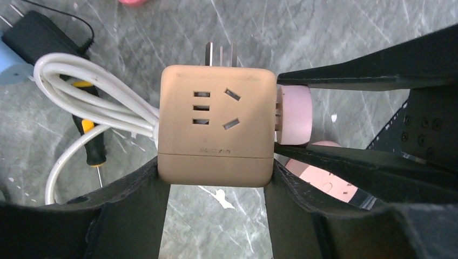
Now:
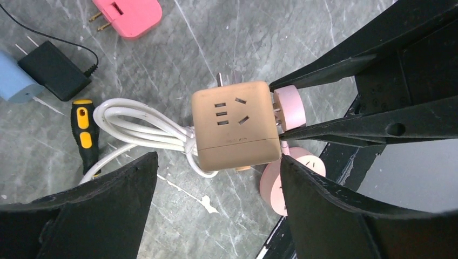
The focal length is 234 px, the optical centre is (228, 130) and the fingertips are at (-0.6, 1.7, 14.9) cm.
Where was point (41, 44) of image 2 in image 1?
[26, 13]
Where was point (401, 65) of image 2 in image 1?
out of view
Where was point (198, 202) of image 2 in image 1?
[212, 196]
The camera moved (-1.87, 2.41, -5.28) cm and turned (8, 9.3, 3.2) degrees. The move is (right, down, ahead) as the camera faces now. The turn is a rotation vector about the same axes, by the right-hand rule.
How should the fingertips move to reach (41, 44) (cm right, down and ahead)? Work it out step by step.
Same point in image 1: (26, 13)
Lens distortion: small
With the camera's turn undone = (26, 13) rotated by (-8, -9.3, -3.2) degrees = (-42, 49)
Shift in x = -42 − 41 = -83 px
Pixels from centre = -42 − 228 = -270 px
Depth = (focal length × move right − pixels from centre × move ahead) / shift = (234 × (-1.87) − (-270) × (-5.28)) / (-83) = (-437.58 − 1425.6) / (-83) = -1863.18 / (-83) = 22.4 cm
Right of the camera ≈ -18.2 cm
Down from the camera ≈ -8.4 cm
Offset = (right, down, depth) − fingertips = (-18.2, -8.4, 22.4) − (-0.6, 1.7, 14.9) = (-17.6, -10.1, 7.5) cm
Between the fingers? no
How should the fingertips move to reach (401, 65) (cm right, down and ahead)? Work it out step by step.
Same point in image 1: out of view, so can't triangulate
Depth by eye ≈ 15.6 cm
Right of the camera ≈ 11.7 cm
Down from the camera ≈ -4.4 cm
Offset = (right, down, depth) − fingertips = (11.7, -4.4, 15.6) − (-0.6, 1.7, 14.9) = (12.3, -6.1, 0.7) cm
Between the fingers? no
